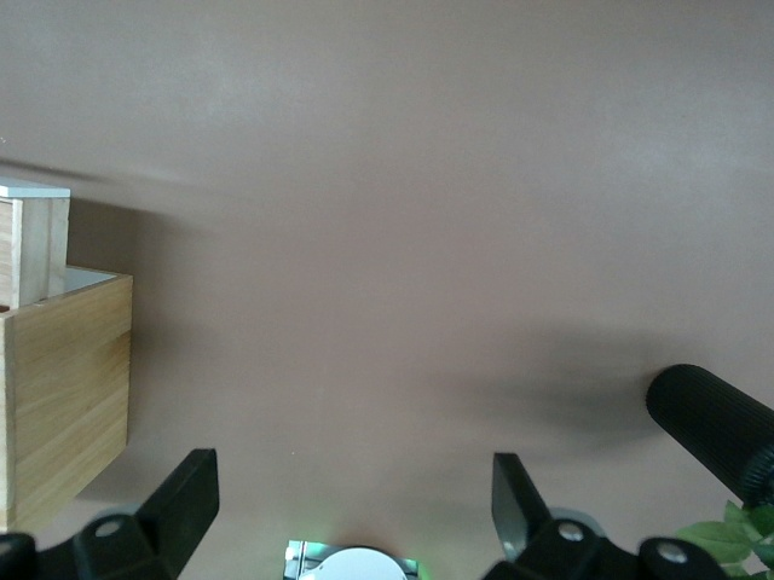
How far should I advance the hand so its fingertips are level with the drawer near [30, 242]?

0.289 m from the fingertips.

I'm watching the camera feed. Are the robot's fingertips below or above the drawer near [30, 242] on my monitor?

In the image, the robot's fingertips are below the drawer near [30, 242].

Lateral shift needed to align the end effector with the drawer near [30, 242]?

0.327 m left.

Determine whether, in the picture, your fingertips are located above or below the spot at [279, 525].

The fingertips appear above the spot at [279, 525] in the picture.

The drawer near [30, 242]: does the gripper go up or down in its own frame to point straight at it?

Go up.

